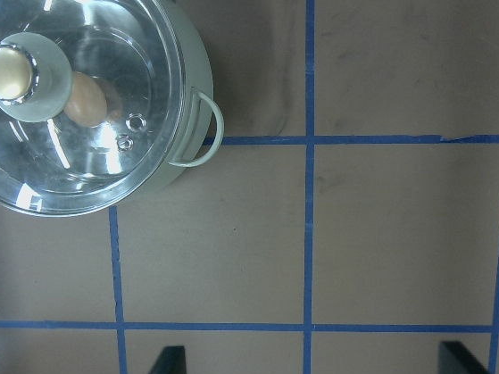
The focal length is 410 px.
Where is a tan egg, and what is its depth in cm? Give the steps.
Pixel: (86, 108)
Edge pixels: (82, 125), (93, 79)
Span in pixels = √((93 - 82)² + (125 - 79)²) = 47 px
True span ≈ 4.6 cm
Distance from the camera = focal length × true span / span in pixels = 410 × 4.6 / 47 = 40.1 cm
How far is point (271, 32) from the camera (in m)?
0.466
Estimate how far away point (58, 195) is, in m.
0.385
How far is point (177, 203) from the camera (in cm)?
50.4
